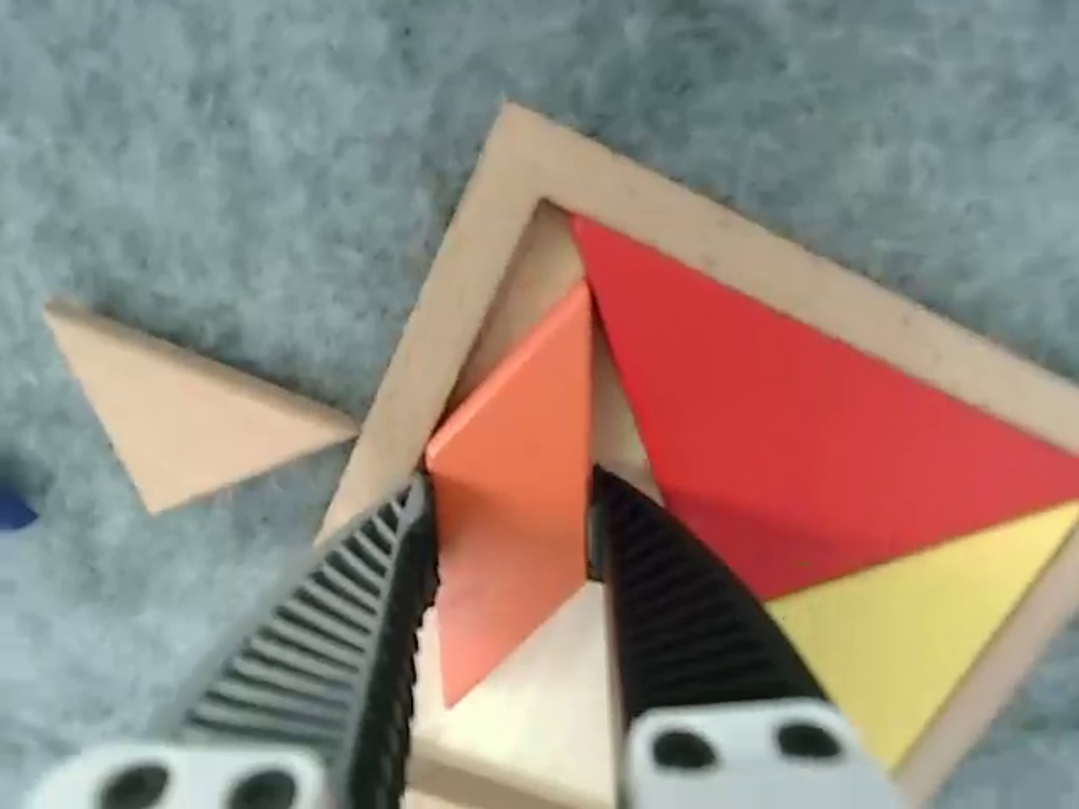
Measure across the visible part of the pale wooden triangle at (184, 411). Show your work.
Actual size ≈ 2.6 cm
Opposite edges: (147, 508), (206, 358)
Apparent size = √((206 − 147)² + (508 − 358)²) = 161 px
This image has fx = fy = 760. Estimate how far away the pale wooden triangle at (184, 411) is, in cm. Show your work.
Distance = focal length × actual size ÷ apparent size = 760 × 2.6 ÷ 161 = 12.3 cm
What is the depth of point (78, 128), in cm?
11.3
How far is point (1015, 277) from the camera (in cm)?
12.5
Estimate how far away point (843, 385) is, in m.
0.12
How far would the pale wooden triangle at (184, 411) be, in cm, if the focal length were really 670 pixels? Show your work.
Distance = focal length × actual size ÷ apparent size = 670 × 2.6 ÷ 161 = 10.8 cm
